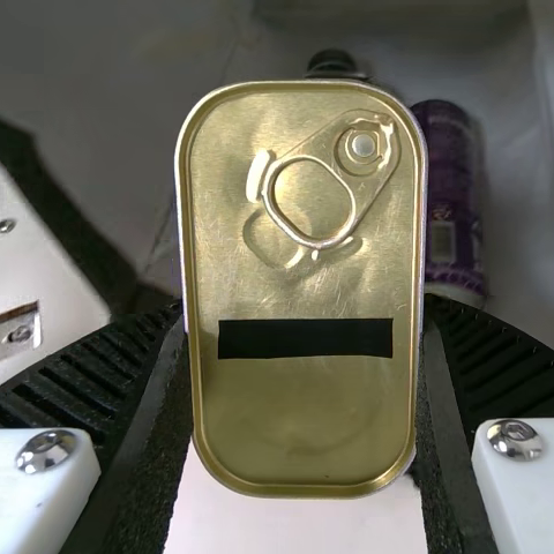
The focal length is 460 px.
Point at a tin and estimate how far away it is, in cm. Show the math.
Pixel: (305, 411)
Endpoints: (300, 80), (300, 496)
Size in the image = 496 - 80 = 416 px
Real size ≈ 9.2 cm
Depth = focal length × real size / size in the image = 460 × 9.2 / 416 = 10.2 cm
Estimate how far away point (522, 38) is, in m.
0.381
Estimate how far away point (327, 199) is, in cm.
9.4
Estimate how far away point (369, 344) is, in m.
0.100
